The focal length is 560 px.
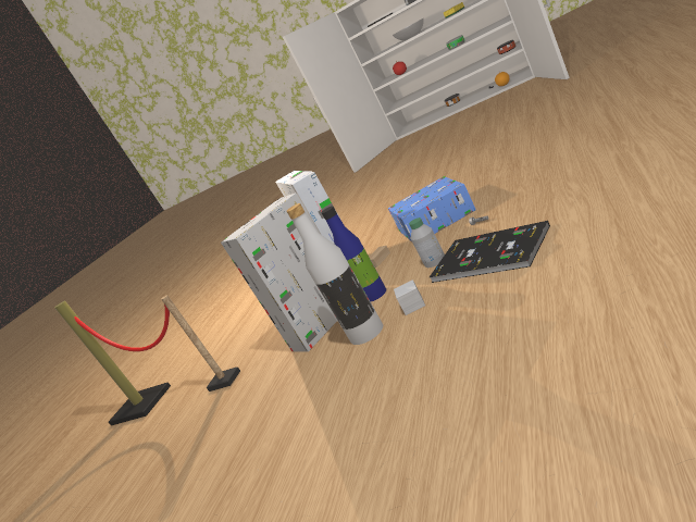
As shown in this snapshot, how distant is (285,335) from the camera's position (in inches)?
47.92

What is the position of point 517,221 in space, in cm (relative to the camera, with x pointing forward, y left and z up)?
(125.1, -38.5, 9.1)

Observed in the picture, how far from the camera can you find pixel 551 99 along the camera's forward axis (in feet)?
6.652

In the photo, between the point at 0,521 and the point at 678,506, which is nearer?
the point at 678,506

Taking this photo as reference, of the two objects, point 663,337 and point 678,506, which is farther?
point 663,337

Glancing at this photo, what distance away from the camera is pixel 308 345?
1201 mm

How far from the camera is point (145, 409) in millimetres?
1335

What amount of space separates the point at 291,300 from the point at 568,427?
0.659 m

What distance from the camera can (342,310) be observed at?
108.4 cm

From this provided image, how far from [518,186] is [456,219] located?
7.28 inches

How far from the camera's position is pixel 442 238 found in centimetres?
138.2

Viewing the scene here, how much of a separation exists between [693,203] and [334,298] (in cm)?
66.7

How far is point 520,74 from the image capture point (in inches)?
105.36

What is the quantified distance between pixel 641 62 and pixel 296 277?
1495 mm

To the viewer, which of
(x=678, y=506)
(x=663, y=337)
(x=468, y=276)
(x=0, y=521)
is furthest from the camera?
(x=0, y=521)

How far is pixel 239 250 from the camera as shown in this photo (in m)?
1.126

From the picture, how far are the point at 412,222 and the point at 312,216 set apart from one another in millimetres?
248

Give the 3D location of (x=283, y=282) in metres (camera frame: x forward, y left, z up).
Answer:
(1.174, 0.136, -0.044)

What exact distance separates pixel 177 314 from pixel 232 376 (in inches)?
7.26

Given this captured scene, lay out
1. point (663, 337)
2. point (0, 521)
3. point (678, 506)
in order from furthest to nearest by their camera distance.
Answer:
point (0, 521), point (663, 337), point (678, 506)

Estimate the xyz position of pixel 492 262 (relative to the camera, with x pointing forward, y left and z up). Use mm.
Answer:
(1103, -289, -3)

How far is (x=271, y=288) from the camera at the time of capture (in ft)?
3.778
